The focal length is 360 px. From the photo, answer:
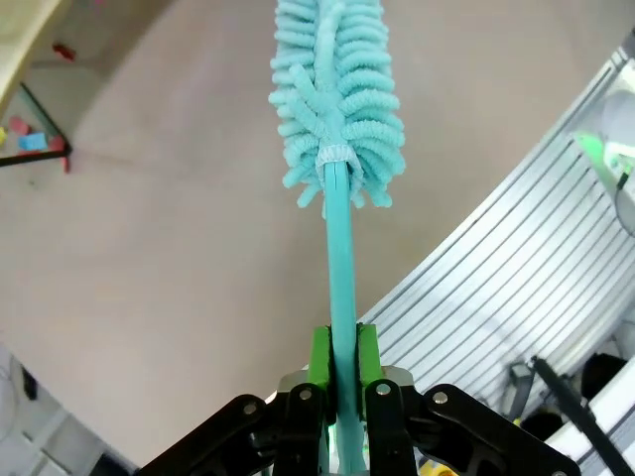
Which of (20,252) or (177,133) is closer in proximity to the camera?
(177,133)

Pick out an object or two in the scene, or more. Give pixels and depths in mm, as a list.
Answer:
- duster (337, 80): 139 mm

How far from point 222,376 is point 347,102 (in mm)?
398

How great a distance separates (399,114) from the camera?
0.345 metres

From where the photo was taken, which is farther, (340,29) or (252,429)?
(340,29)

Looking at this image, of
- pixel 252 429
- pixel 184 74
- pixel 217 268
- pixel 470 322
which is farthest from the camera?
pixel 470 322

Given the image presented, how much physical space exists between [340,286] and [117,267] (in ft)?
1.202

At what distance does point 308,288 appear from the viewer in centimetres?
39.7

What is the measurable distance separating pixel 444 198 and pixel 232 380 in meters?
0.340

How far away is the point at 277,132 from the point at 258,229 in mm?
104

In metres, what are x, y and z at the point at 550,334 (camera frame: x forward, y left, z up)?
(0.574, -0.437, -0.173)

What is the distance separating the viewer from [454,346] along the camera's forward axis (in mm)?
576

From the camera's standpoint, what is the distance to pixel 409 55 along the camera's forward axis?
328 millimetres

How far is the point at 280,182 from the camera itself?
36.6cm

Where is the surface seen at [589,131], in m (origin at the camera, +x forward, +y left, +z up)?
(0.466, -0.455, 0.190)

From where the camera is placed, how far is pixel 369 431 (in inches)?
3.39

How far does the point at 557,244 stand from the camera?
0.528 m

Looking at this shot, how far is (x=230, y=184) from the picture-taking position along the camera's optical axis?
368 millimetres
